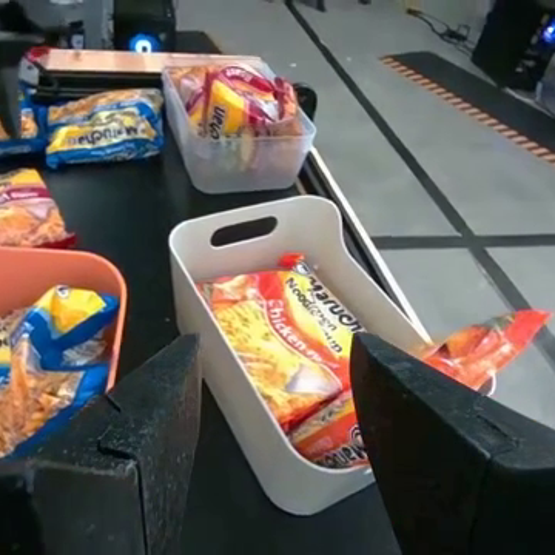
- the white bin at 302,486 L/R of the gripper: right
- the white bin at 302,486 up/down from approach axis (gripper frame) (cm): 13.3 down
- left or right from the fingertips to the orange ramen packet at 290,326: right
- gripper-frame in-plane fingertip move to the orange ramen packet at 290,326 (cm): 2.4 to the right and 9.9 down
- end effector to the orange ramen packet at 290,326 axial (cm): 21.9
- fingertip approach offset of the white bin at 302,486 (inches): 4.1
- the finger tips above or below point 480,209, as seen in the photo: below
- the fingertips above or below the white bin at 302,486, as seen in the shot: above
